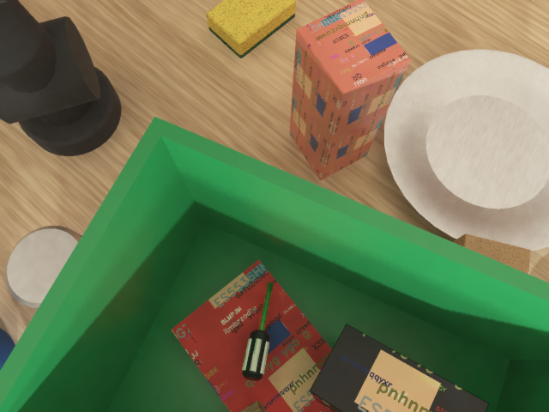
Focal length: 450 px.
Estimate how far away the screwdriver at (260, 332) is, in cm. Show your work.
Actual span ≈ 10.0 cm
Edges: (251, 380), (270, 282)
Apparent span = √((270 − 251)² + (380 − 282)²) = 100 px
Depth = focal length × actual span / apparent span = 450 × 10.0 / 100 = 45.0 cm
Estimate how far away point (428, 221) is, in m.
0.502
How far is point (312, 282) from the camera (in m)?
0.500
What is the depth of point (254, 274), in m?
0.490
